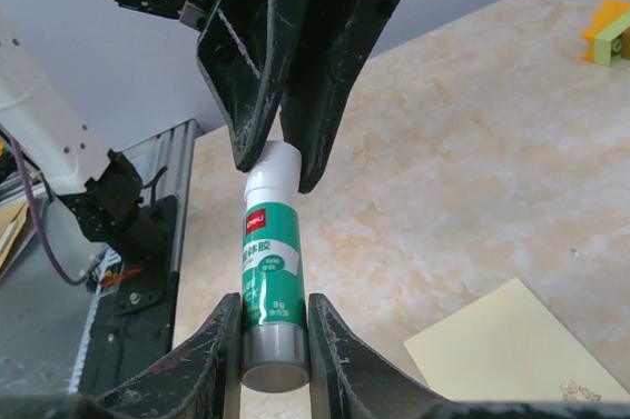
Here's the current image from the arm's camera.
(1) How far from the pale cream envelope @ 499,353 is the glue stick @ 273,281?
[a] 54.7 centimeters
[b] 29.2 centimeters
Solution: [b]
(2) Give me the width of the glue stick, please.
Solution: 1.8 centimeters
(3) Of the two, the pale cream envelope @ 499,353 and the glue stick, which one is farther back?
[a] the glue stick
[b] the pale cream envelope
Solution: [b]
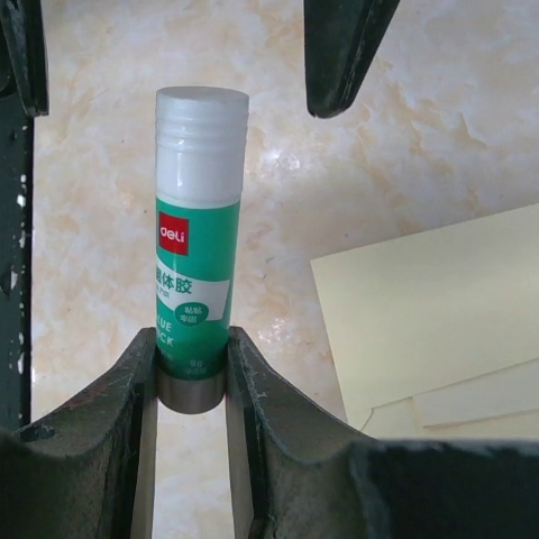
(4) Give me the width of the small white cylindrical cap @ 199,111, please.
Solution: 1.8 centimeters
